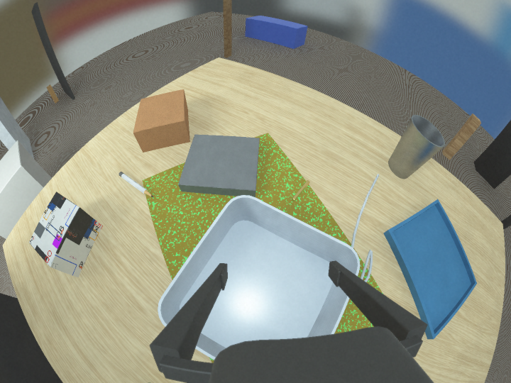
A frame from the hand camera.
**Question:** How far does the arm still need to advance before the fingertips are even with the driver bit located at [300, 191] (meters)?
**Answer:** Approx. 0.161 meters.

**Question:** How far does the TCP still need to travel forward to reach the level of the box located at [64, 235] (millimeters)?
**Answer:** The box located at [64, 235]: 32 millimeters.

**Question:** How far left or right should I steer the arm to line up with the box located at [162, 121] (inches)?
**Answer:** Best guess: 7.0 inches left.

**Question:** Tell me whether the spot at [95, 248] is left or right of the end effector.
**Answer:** Left, I think.

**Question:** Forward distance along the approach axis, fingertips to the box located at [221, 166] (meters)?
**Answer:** Something like 0.160 meters.

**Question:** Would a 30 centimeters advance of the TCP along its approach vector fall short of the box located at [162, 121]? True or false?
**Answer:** False

